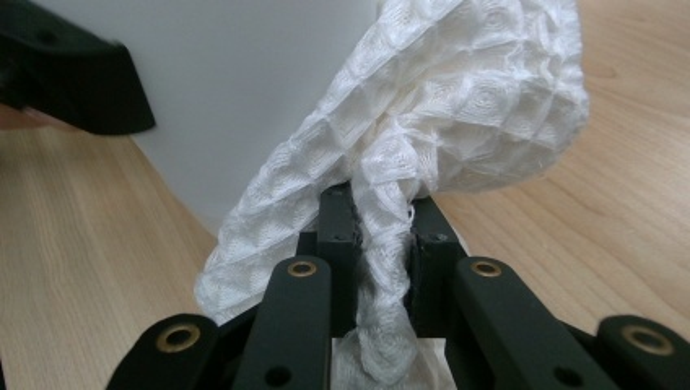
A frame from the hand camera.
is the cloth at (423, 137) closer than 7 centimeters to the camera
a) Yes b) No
b) No

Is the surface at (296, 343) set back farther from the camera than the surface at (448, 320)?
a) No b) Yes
a) No

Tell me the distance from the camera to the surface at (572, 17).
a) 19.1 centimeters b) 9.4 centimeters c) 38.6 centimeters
b) 9.4 centimeters

